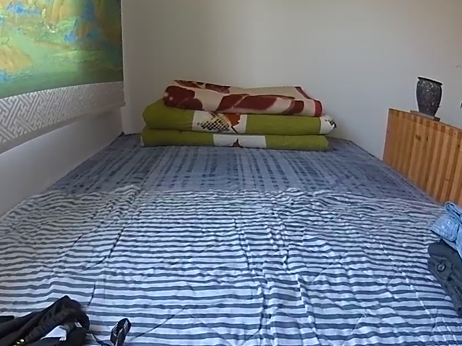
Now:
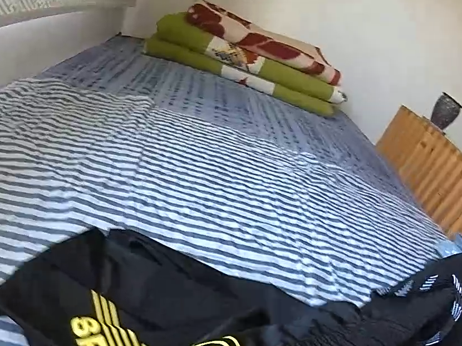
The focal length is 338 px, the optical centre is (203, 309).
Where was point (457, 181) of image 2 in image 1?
[457, 157]
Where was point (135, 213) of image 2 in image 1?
[104, 283]
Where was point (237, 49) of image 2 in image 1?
[219, 115]
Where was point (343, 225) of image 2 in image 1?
[323, 241]
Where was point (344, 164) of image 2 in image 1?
[339, 187]
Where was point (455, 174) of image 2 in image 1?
[452, 152]
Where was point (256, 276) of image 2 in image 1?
[211, 309]
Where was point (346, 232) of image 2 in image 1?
[325, 247]
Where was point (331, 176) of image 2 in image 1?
[316, 201]
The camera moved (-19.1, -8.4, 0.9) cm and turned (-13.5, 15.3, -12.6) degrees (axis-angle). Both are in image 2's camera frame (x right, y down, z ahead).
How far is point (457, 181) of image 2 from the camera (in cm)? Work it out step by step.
In image 1: (457, 157)
Lens distortion: too large to triangulate
Estimated depth ≈ 101.4 cm
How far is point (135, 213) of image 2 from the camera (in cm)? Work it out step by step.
In image 1: (104, 283)
Lens distortion: small
With the camera's turn undone = (104, 283) rotated by (13.5, -15.3, 12.6) degrees = (5, 154)
Shift in x = 5 − 135 = -130 px
Pixels from centre = 5 − 203 = -198 px
Depth = (focal length × move right − pixels from centre × move ahead) / shift = (338 × (-19.1) − (-198) × 0.9) / (-130) = (-6455.8 − (-178.2)) / (-130) = -6277.6 / (-130) = 48.3 cm
